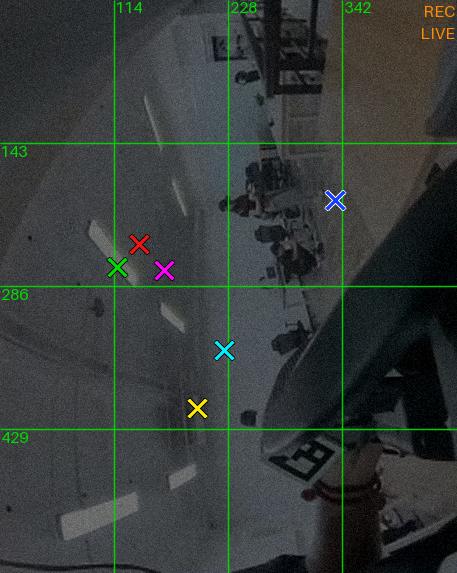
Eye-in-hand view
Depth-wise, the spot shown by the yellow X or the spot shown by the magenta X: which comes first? the spot shown by the yellow X
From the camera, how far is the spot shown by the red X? approx. 5.48m
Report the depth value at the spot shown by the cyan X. approx. 6.27m
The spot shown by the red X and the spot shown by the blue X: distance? approx. 4.07m
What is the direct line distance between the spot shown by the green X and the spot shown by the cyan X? approx. 3.74m
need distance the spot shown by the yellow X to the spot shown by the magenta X approx. 3.15m
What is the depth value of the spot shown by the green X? approx. 3.11m
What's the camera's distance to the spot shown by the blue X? approx. 3.05m
